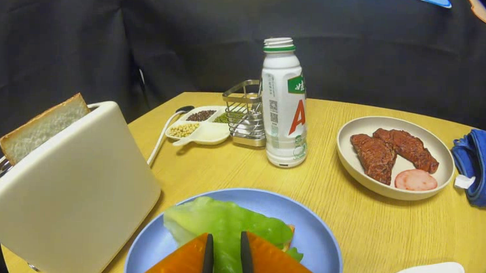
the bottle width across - 2.2 inches
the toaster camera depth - 6.0 inches
